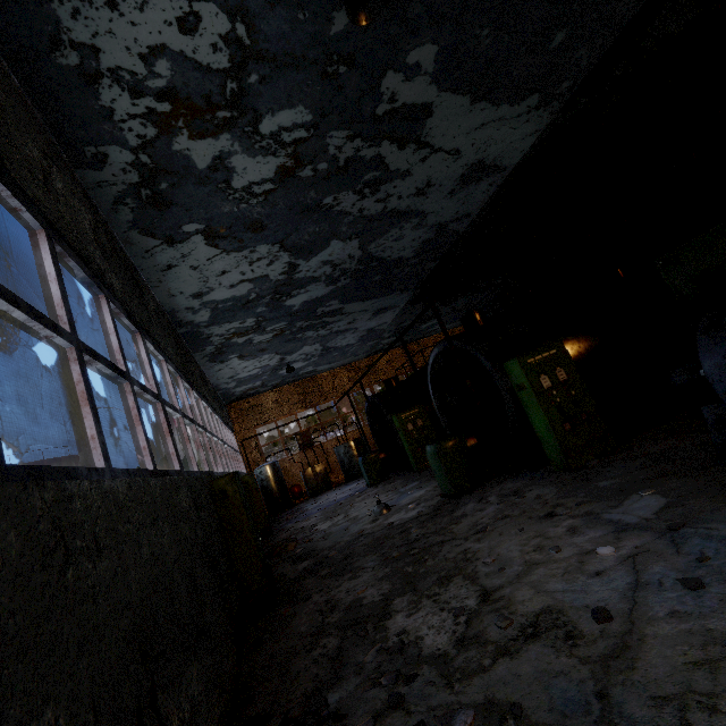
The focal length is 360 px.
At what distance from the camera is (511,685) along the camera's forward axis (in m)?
2.79

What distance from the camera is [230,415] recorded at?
71.7 ft

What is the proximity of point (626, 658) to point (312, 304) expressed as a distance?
11301mm

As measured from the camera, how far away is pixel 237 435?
70.9 feet

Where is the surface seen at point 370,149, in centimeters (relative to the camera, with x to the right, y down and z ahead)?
(14, -393, 668)

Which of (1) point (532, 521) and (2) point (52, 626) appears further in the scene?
(1) point (532, 521)

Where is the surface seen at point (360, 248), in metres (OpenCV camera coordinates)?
(-0.08, -3.17, 10.09)

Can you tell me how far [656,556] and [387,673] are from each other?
9.43 ft

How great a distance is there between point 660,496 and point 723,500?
712 millimetres

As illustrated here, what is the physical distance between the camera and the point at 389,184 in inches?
310

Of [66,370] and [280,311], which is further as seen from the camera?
[280,311]

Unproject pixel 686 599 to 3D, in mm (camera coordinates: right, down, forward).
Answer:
(2603, 1901, 2918)

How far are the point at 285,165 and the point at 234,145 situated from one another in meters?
0.97

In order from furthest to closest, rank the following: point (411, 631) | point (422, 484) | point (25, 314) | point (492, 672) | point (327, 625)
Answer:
point (422, 484), point (327, 625), point (411, 631), point (492, 672), point (25, 314)

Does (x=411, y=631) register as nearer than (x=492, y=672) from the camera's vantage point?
No

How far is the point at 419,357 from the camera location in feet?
85.2

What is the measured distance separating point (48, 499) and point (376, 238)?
918 cm

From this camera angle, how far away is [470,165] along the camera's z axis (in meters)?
8.37

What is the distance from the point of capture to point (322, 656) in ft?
14.0

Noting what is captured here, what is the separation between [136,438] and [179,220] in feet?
13.9

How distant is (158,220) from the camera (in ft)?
20.7

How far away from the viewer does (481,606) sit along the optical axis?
13.0 ft

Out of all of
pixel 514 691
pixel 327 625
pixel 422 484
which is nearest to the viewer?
pixel 514 691
